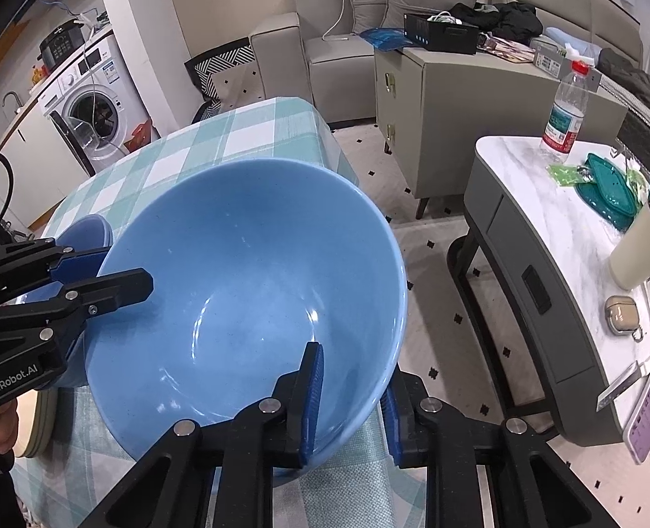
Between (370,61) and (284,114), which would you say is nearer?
(284,114)

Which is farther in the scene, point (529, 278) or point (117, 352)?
point (529, 278)

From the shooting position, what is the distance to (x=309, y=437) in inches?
2.75

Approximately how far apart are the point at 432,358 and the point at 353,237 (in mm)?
548

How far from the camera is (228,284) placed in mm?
180

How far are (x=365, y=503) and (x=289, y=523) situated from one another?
5.4 centimetres

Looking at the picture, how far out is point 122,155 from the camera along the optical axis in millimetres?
1181

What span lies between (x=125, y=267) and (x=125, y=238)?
0.017 metres

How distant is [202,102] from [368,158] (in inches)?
49.52

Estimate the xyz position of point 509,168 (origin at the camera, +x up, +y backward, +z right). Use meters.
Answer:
(0.173, -0.397, 0.313)

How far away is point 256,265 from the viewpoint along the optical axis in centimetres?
18.0

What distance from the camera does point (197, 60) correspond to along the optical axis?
1.290 meters

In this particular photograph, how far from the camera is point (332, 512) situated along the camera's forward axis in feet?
0.422

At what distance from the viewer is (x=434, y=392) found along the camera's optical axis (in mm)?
543

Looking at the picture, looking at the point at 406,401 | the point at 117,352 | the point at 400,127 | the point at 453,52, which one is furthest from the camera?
the point at 400,127

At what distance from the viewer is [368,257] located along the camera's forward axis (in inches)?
5.15

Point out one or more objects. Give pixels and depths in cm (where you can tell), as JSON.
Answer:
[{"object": "white side table", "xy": [533, 183], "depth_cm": 37.1}, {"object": "bottle", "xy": [566, 110]}, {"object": "cup", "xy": [644, 249]}]

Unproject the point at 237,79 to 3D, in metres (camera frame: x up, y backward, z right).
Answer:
(1.188, -1.486, -0.585)
